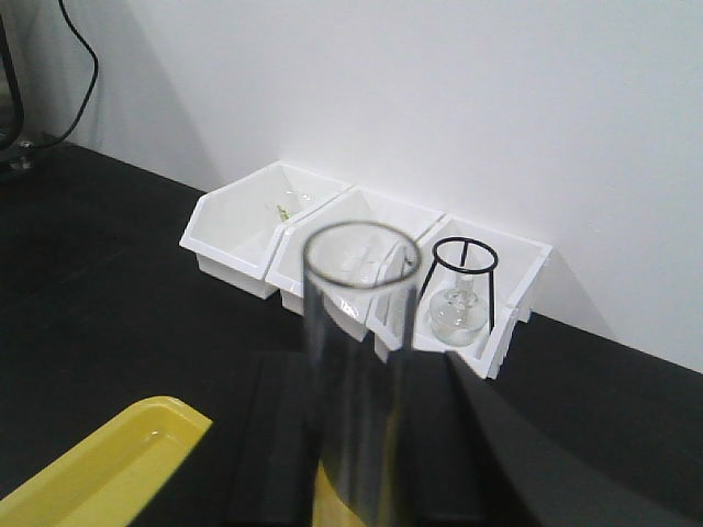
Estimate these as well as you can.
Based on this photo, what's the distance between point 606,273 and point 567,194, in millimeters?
Straight line: 119 millimeters.

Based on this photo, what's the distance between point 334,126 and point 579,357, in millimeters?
Straight line: 483 millimeters.

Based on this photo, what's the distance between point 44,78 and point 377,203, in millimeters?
Straight line: 831 millimeters.

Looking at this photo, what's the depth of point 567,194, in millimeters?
Somewhere near 702 millimeters.

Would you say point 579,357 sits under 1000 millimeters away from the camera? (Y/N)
Y

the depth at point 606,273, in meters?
Around 0.717 meters.

